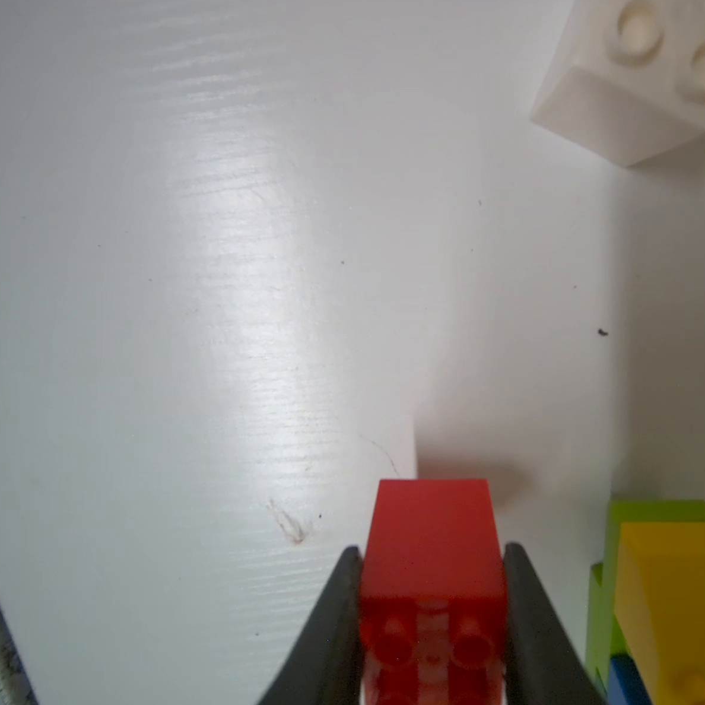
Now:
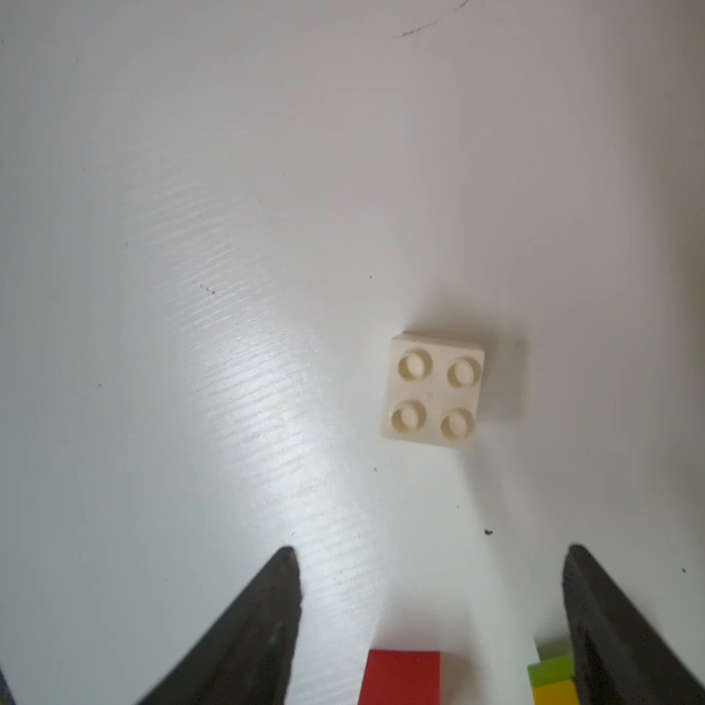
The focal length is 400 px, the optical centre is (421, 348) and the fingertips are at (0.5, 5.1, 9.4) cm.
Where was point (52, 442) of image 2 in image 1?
out of view
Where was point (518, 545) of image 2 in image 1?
[640, 361]
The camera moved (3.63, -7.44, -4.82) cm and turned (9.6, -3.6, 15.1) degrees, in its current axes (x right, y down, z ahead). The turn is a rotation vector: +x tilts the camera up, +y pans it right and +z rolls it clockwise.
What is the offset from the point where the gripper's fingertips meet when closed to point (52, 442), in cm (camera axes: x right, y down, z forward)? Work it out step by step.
Same point in image 1: out of view, so can't triangulate
Depth by eye ≈ 17.0 cm
Right of the camera ≈ -15.8 cm
Down from the camera ≈ 3.7 cm
Offset = (right, down, depth) − fingertips = (-15.8, 3.7, 17.0) − (0.5, 5.1, 9.4) = (-16.3, -1.4, 7.6) cm
Would closing now pinch that exact spot? no
